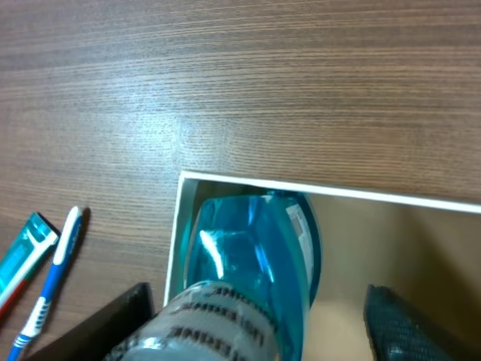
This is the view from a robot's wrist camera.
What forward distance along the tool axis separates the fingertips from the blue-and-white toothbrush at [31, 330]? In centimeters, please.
~11.4 cm
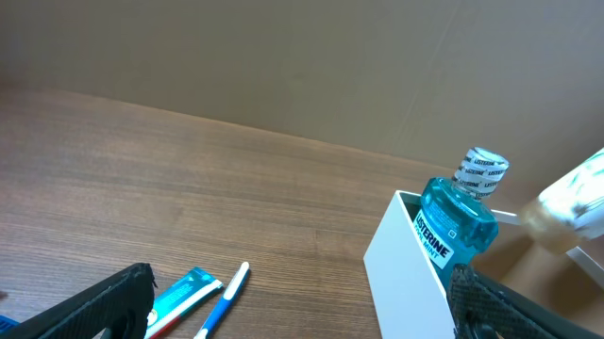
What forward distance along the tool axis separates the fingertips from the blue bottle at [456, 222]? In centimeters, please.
~13.7 cm
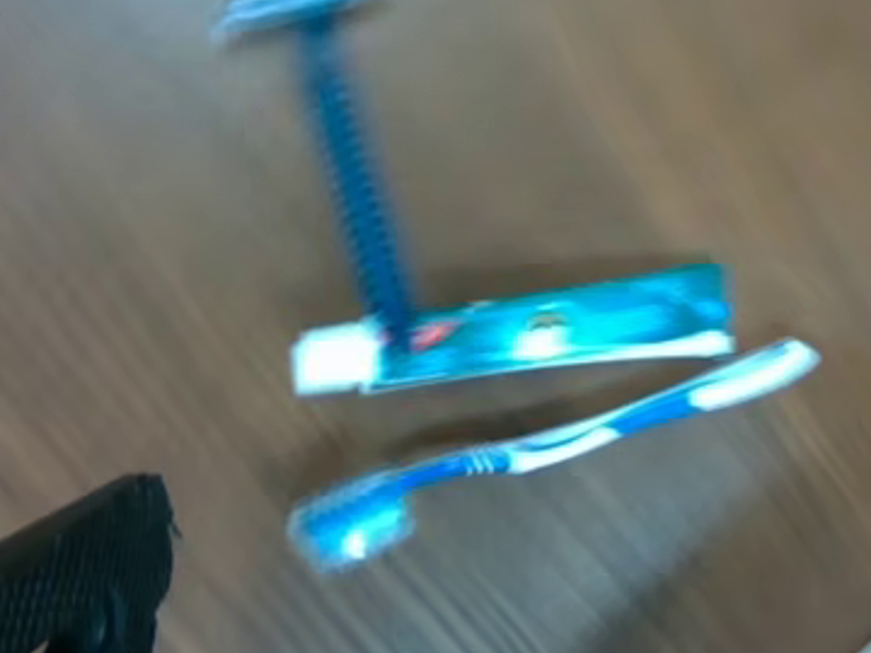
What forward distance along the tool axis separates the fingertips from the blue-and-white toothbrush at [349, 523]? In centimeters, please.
~11.4 cm
